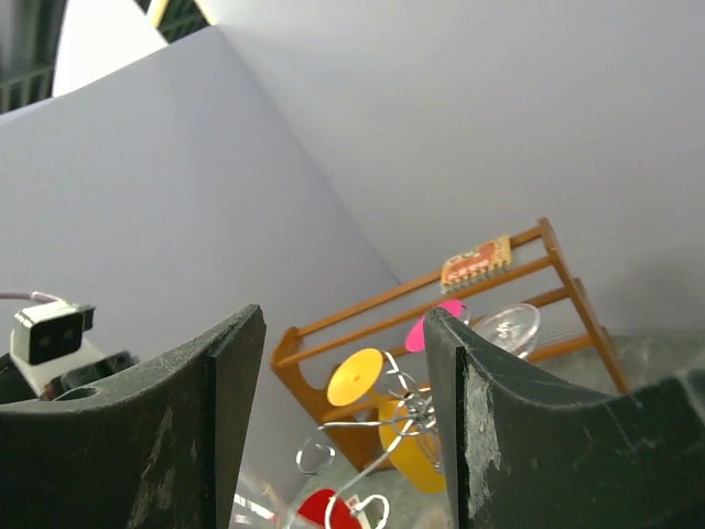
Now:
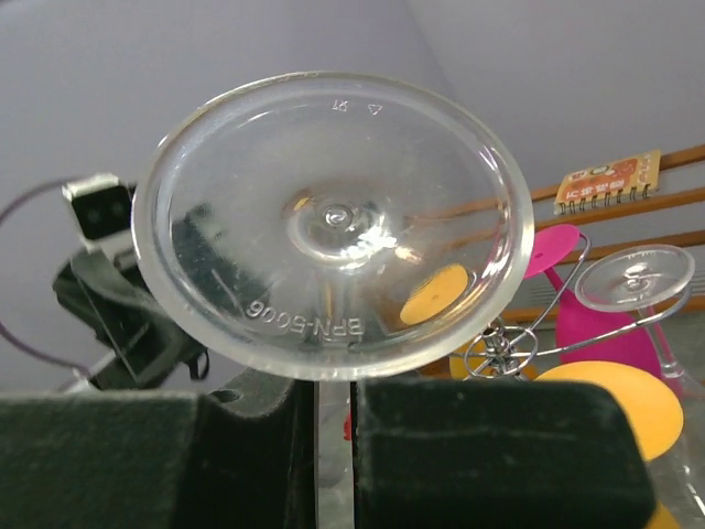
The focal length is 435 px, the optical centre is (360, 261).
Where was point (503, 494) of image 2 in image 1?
on the gripper
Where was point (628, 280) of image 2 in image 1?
[501, 333]
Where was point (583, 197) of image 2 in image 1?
[461, 277]
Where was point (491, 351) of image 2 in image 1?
[413, 411]
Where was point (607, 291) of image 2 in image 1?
hidden
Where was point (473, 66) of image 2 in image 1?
[355, 180]
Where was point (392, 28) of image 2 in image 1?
[283, 154]
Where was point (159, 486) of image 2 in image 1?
on the gripper
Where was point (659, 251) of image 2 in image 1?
[516, 309]
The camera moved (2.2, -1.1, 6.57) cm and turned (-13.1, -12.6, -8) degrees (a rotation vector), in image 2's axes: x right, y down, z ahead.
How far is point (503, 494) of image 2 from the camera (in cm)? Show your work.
In image 1: it moves with the camera, so can't triangulate
Depth ≈ 2.9 cm
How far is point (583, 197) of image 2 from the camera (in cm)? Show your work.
In image 1: (461, 277)
Lens distortion: small
Corrected for the turn = (461, 277) rotated by (13.1, 12.6, 8) degrees = (575, 196)
Shift in x = 575 − 583 = -8 px, too small to triangulate
Depth ≈ 48.8 cm
